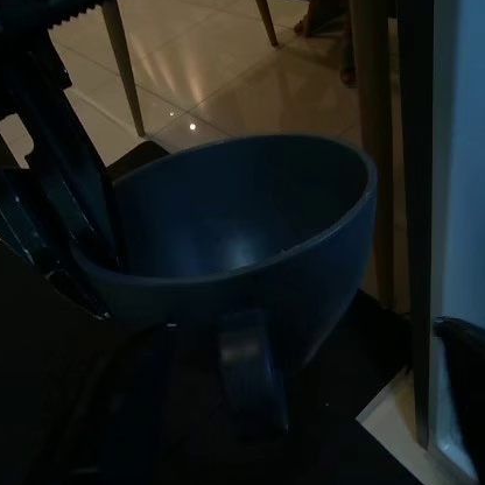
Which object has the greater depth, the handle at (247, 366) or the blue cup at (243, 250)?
blue cup
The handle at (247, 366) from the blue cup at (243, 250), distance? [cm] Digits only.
10.1
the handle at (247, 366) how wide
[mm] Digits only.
11
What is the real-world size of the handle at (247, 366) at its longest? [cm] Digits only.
2.6
